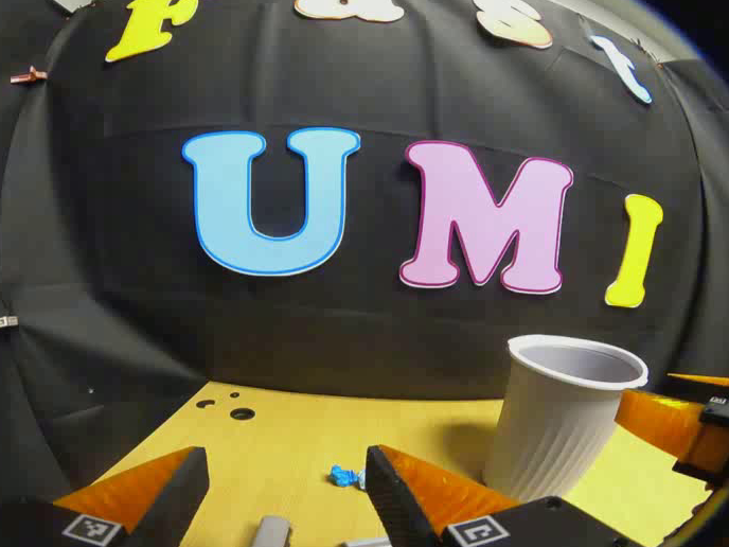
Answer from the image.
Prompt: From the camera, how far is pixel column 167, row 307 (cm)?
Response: ~62.8 cm

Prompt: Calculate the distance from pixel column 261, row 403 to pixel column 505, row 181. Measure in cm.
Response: ~75.1 cm

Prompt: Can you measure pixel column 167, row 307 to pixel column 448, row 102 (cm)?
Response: ~75.4 cm

